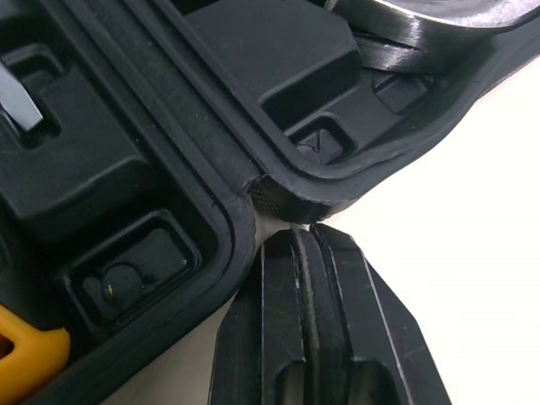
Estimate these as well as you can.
### Which one is more in the foreground, the point at 151,229 or the point at 220,329? Reply in plain English.
From the camera's viewpoint, the closer of the point at 151,229 and the point at 220,329 is the point at 220,329.

### Which one is more in the foreground, the point at 31,328 or the point at 386,44? Reply in plain English.
From the camera's viewpoint, the closer of the point at 31,328 and the point at 386,44 is the point at 31,328.

### Which one is more in the foreground, the point at 315,286 or the point at 60,57? Reply in plain English.
From the camera's viewpoint, the closer of the point at 315,286 and the point at 60,57 is the point at 315,286.

